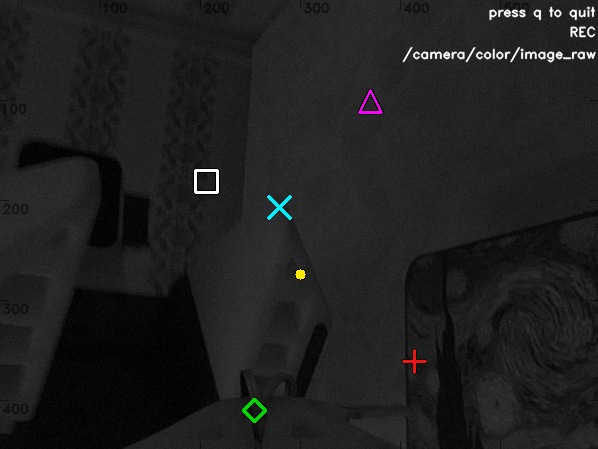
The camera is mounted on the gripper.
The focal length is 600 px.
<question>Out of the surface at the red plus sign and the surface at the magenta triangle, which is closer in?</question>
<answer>surface at the red plus sign</answer>
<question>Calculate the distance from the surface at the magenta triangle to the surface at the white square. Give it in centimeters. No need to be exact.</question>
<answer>38</answer>
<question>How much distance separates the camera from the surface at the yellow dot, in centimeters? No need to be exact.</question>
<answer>16</answer>
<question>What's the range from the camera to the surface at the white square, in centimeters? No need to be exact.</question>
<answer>84</answer>
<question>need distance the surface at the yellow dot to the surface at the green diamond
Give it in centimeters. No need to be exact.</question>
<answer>8</answer>
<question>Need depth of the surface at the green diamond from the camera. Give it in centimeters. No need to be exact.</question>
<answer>9</answer>
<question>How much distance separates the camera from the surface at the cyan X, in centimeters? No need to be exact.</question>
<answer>16</answer>
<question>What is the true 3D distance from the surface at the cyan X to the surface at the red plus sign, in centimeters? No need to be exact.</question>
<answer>16</answer>
